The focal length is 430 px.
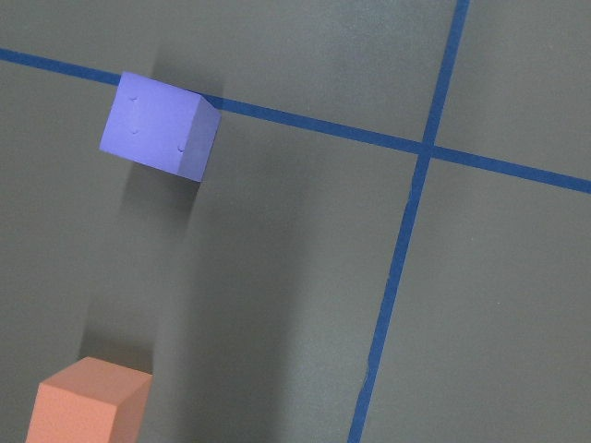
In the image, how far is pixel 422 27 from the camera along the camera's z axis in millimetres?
354

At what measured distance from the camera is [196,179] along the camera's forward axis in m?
0.352

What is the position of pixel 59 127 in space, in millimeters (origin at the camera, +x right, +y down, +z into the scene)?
(-207, -81, 372)

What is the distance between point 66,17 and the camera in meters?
0.373

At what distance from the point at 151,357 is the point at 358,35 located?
0.325m

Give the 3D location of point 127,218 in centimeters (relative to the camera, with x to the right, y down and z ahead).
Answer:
(-14.5, -0.1, 36.8)

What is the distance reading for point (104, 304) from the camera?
1.208 ft

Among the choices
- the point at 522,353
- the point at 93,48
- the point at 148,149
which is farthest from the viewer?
the point at 93,48

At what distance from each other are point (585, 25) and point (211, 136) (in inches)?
12.59

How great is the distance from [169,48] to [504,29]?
281 millimetres

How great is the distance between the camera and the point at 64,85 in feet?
1.221

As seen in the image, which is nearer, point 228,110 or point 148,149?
point 148,149

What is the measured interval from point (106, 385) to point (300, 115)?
0.870 ft

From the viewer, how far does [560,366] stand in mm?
345

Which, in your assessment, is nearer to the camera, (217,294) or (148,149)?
(148,149)

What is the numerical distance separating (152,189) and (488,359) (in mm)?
314

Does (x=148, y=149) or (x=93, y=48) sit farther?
(x=93, y=48)

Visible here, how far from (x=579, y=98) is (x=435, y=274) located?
18.5cm

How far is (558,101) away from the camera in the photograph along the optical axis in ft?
1.137

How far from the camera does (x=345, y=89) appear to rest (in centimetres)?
35.7

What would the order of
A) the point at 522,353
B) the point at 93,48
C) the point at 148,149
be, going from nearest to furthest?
the point at 148,149
the point at 522,353
the point at 93,48

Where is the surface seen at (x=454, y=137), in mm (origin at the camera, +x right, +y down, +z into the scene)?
(131, -69, 352)

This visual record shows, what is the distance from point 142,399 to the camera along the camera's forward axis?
1.165ft
